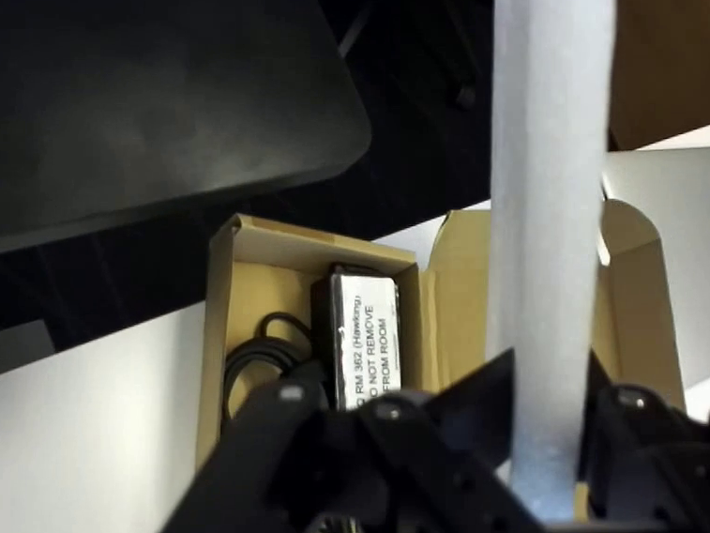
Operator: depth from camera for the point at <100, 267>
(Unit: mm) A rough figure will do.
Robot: 1099 mm
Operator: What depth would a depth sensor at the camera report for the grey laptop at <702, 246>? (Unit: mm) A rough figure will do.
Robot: 712 mm
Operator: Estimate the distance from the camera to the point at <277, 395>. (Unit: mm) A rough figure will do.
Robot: 126 mm
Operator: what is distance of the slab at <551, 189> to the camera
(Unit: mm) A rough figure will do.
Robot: 115 mm
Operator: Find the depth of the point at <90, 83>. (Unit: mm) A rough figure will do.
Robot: 257 mm
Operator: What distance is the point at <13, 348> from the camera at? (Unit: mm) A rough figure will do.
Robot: 933 mm
